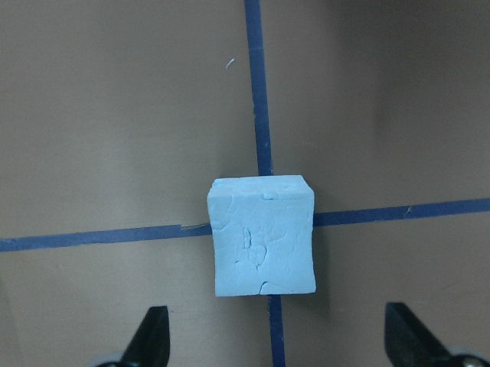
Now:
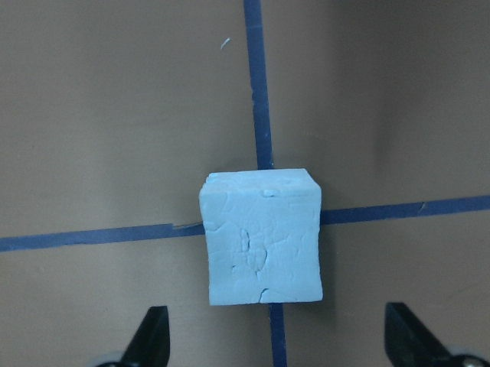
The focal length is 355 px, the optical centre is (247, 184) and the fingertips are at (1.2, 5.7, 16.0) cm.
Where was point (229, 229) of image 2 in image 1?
[233, 228]
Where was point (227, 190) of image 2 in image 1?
[231, 194]
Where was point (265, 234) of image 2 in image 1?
[265, 232]
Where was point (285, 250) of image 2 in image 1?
[282, 247]
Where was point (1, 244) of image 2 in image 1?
[24, 243]
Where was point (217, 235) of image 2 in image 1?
[222, 233]
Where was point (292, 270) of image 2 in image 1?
[288, 265]
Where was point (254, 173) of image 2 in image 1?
[255, 179]
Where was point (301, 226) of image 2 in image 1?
[296, 226]
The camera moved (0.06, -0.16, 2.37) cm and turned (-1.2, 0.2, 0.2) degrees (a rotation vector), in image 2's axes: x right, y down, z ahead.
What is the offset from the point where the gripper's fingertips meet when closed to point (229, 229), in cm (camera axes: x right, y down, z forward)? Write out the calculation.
Match in image 1: (233, 228)
Lens distortion: small
Corrected for the turn = (233, 228) rotated by (1.2, -0.2, -0.2) degrees = (232, 221)
Shift in y = 221 - 229 = -8 px, too small to triangulate
Depth ≈ 17.2 cm
Right of the camera = (x - centre x) * depth / focal length = (229 - 247) * 17.2 / 355 = -0.9 cm
Down from the camera = (y - centre y) * depth / focal length = (229 - 184) * 17.2 / 355 = 2.2 cm
From the fingertips = (right, down, depth) - fingertips = (-0.9, 2.2, 17.2) - (1.2, 5.7, 16.0) = (-2.1, -3.5, 1.2) cm
Between the fingers? no
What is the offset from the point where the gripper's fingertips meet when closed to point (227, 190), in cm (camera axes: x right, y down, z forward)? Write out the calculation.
Match in image 1: (231, 194)
Lens distortion: small
Corrected for the turn = (231, 194) rotated by (1.2, -0.2, -0.2) degrees = (230, 187)
Shift in x = 230 - 227 = 3 px, too small to triangulate
Depth ≈ 17.2 cm
Right of the camera = (x - centre x) * depth / focal length = (227 - 247) * 17.2 / 355 = -1.0 cm
Down from the camera = (y - centre y) * depth / focal length = (190 - 184) * 17.2 / 355 = 0.3 cm
From the fingertips = (right, down, depth) - fingertips = (-1.0, 0.3, 17.2) - (1.2, 5.7, 16.0) = (-2.2, -5.4, 1.2) cm
Between the fingers? no
